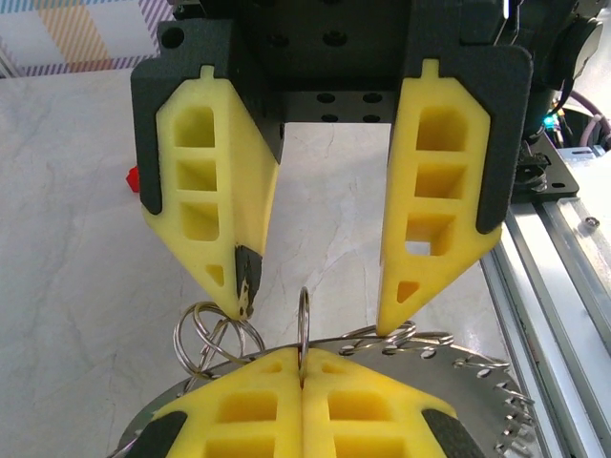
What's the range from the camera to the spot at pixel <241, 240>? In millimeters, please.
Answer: 100 millimeters
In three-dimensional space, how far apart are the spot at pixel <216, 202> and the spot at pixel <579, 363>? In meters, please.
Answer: 0.266 meters
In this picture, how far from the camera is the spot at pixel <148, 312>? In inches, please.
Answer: 11.7 inches
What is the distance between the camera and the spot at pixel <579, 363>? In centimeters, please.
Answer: 24.0 centimeters
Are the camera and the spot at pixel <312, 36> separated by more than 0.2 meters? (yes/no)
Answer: No
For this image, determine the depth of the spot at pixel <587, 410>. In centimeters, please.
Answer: 22.3 centimeters
